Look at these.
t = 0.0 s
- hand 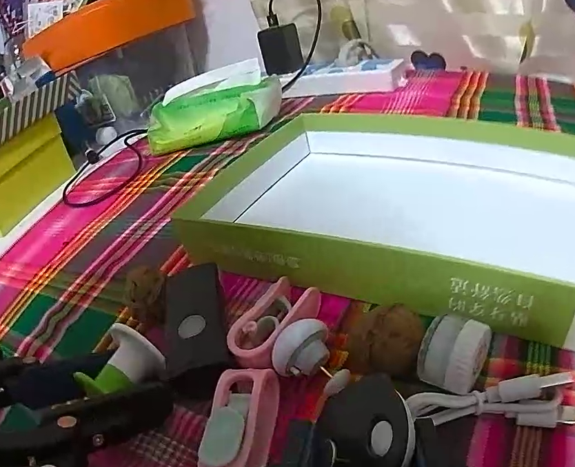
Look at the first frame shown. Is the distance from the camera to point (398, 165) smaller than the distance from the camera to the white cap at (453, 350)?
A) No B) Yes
A

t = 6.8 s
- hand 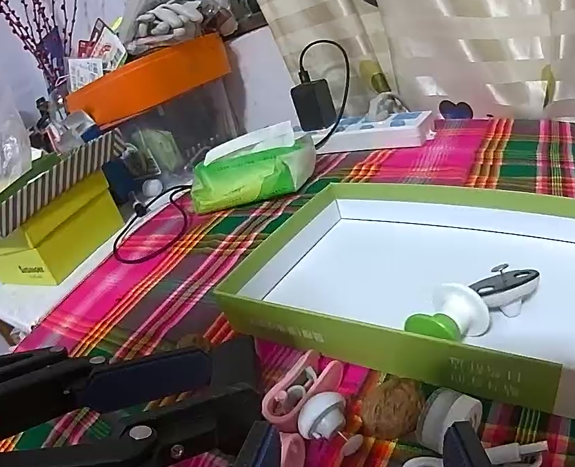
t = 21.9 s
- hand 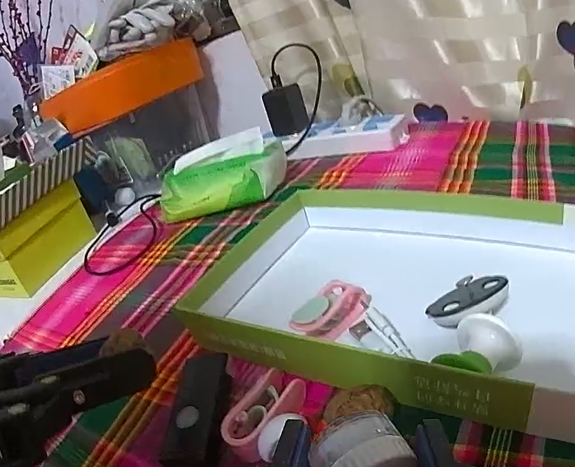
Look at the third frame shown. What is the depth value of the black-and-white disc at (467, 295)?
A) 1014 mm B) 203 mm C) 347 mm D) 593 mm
B

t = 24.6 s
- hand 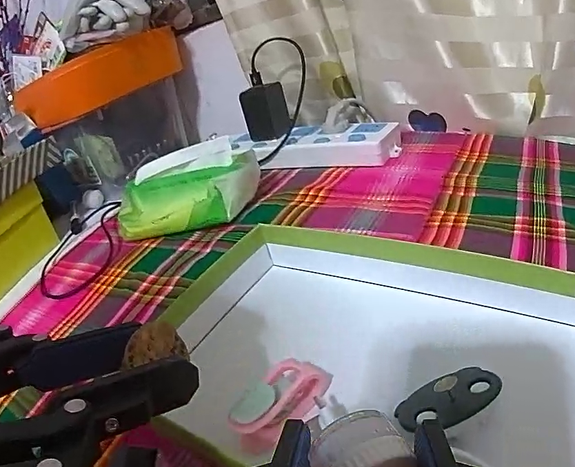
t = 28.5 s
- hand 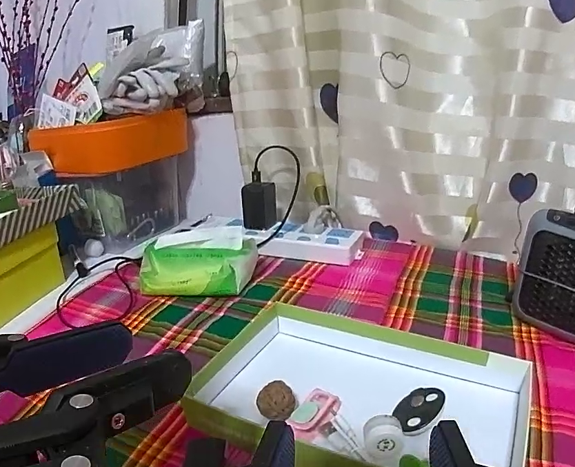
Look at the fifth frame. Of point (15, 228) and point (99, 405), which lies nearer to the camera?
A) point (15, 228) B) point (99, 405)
B

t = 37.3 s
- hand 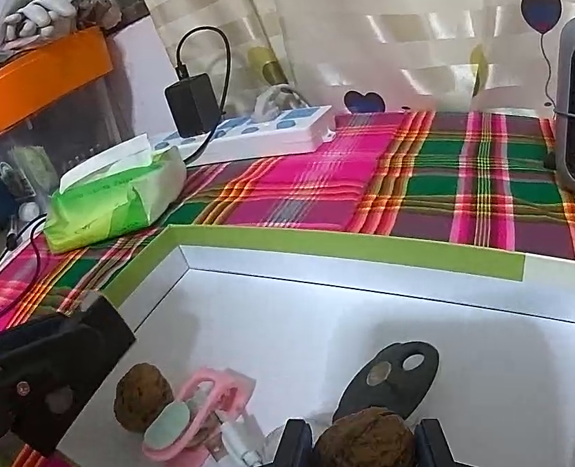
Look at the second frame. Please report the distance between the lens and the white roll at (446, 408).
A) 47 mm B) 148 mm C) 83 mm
B

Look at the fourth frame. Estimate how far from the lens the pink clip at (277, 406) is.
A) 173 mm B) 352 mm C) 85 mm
A

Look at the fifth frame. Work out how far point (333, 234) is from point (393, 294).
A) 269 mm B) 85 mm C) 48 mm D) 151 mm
D

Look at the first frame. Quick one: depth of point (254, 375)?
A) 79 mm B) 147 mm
B

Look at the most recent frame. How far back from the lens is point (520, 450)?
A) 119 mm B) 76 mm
A

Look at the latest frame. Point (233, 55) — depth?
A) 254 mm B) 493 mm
B

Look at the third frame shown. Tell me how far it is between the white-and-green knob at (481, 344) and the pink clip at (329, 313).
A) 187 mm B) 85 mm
B

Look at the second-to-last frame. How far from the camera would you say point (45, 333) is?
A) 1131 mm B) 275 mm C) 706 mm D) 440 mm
D

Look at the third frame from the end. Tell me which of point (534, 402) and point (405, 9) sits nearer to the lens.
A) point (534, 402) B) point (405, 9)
A

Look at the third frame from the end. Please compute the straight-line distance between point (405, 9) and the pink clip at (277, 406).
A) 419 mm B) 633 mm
A

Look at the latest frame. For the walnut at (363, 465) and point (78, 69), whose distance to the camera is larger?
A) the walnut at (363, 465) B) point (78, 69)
B

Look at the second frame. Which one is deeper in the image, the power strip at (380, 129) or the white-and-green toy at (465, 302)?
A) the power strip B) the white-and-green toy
A

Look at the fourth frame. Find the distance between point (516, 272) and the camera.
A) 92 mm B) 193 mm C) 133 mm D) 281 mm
B

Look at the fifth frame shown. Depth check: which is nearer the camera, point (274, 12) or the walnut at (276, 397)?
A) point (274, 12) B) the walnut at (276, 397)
B

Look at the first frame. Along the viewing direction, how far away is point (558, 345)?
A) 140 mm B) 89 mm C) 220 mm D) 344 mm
A

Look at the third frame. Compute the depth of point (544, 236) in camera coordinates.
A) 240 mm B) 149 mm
A

